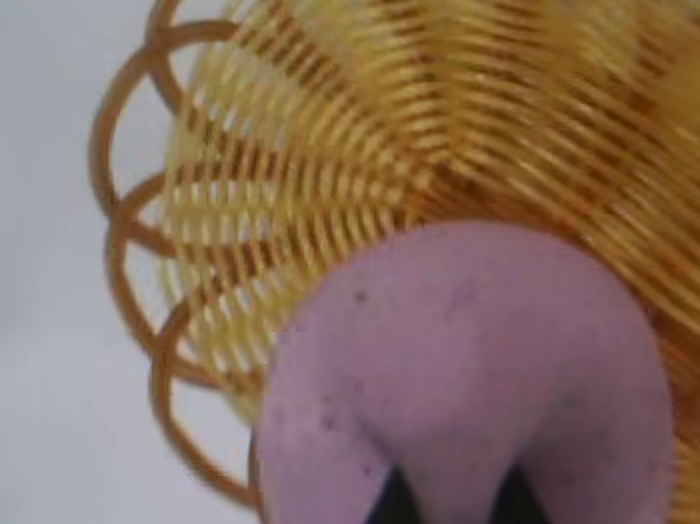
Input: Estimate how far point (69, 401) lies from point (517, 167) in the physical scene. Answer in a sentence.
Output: My estimate is 0.13 m.
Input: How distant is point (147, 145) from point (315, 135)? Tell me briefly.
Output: Best guess: 0.05 m.
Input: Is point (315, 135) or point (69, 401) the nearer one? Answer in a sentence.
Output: Pretty sure it's point (315, 135).
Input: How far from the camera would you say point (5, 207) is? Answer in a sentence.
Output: Point (5, 207) sits about 0.25 m away.
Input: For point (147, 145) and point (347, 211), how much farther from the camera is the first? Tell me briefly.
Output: Roughly 0.04 m.
